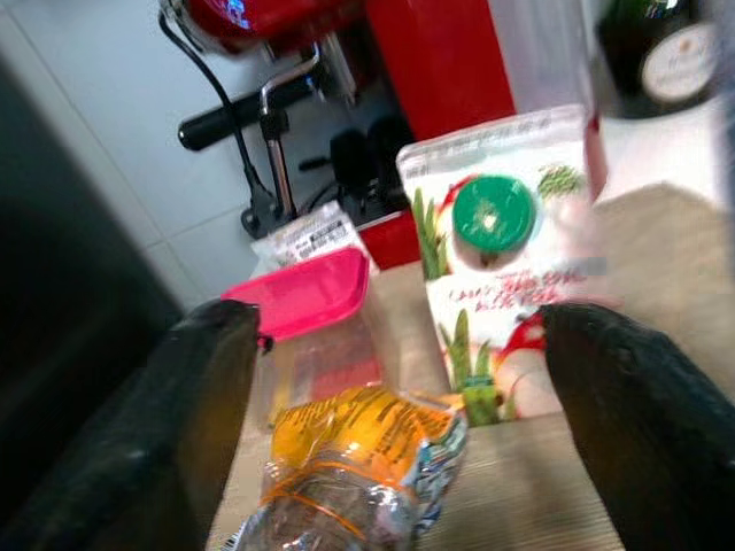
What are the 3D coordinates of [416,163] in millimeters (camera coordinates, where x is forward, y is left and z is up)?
(183, -20, 42)

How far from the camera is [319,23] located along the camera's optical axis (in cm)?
29.5

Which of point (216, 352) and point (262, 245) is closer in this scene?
point (216, 352)

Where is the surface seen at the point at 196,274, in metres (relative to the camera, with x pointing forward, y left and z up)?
(0.609, 0.222, -0.005)

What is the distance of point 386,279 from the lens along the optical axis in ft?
1.10

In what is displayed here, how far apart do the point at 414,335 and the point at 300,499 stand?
0.13m

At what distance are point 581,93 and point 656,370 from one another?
0.974ft

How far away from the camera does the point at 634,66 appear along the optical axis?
1.278 ft

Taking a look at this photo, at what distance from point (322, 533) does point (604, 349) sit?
0.11 m

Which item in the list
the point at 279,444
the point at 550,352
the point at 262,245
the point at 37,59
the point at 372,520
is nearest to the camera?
the point at 550,352

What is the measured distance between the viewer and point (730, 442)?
0.183 ft

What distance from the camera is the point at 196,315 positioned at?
3.34 inches

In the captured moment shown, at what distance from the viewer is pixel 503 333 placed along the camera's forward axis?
0.586 feet

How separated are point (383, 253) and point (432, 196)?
16.5cm

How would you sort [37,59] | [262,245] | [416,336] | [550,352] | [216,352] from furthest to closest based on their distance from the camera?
[37,59]
[262,245]
[416,336]
[550,352]
[216,352]

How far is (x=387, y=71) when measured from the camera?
0.30m

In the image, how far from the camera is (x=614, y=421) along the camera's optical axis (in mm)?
74

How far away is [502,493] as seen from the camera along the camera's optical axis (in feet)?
0.56

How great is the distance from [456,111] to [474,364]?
0.18 m

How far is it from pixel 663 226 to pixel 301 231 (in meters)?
0.23

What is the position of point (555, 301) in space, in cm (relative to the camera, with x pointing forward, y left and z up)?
(17.0, -7.0, -1.1)

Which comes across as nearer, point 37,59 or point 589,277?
point 589,277

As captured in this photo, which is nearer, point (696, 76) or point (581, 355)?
point (581, 355)
